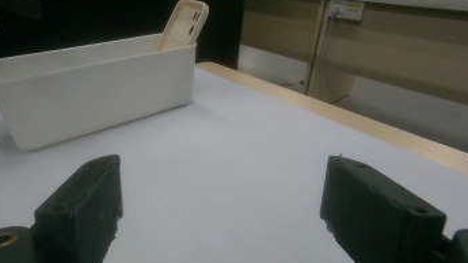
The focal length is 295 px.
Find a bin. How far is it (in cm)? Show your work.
Location: (95, 92)
Endpoints: (1, 110), (195, 47)
Size in the image = √((195 - 1)² + (110 - 47)²) = 204 px
Physical size ≈ 25.8 cm
Depth = focal length × physical size / size in the image = 295 × 25.8 / 204 = 37.3 cm
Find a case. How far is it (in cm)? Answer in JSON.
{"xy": [185, 22], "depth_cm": 45.7}
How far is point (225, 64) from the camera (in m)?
1.42
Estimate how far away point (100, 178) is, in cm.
8.4
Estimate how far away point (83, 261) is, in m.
0.07
